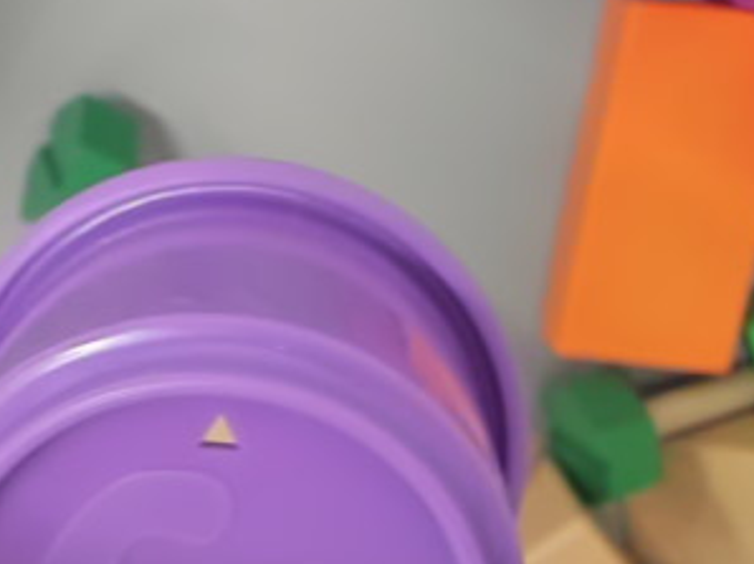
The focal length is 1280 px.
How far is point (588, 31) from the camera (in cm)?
32.7
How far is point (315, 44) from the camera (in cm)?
32.6
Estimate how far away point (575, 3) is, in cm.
32.5
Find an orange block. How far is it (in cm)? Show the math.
Pixel: (689, 107)
Edges: (637, 363), (711, 7)
Size in pixels = sqrt((711 - 637)^2 + (363 - 7)^2) = 364 px
Actual size: about 9.1 cm
Depth = focal length * actual size / size in pixels = 1280 * 9.1 / 364 = 32.0 cm
